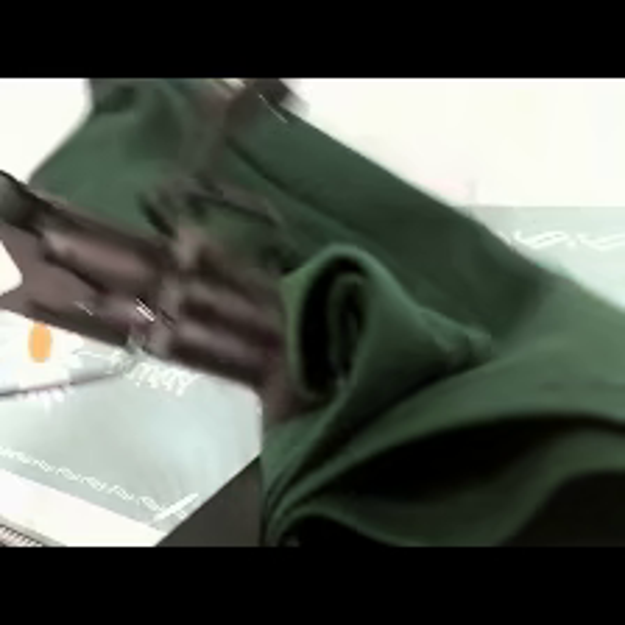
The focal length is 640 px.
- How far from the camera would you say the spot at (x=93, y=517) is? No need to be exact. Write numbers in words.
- fifty-eight centimetres
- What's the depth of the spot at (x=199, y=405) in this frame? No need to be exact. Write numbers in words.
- fifty-one centimetres
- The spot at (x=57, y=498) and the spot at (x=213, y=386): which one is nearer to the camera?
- the spot at (x=213, y=386)
